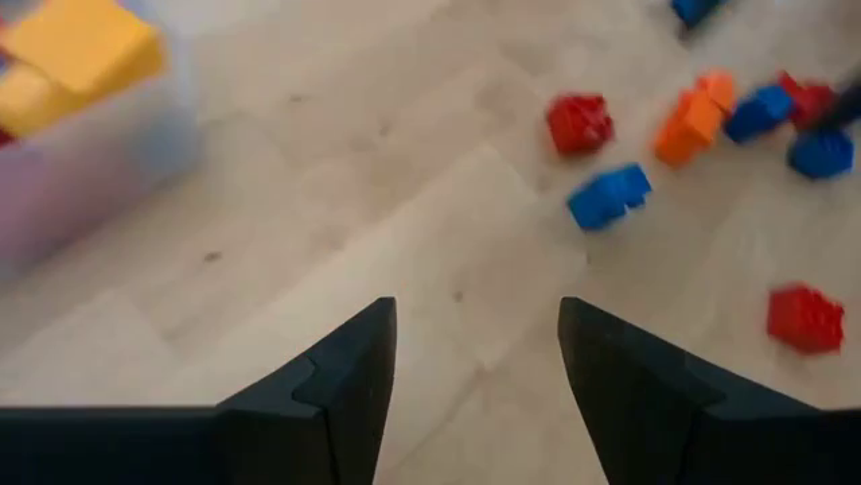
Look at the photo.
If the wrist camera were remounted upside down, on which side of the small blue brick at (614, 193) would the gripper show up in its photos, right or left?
right

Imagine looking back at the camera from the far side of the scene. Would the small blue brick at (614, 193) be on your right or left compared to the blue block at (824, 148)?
right

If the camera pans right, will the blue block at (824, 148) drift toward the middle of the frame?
yes

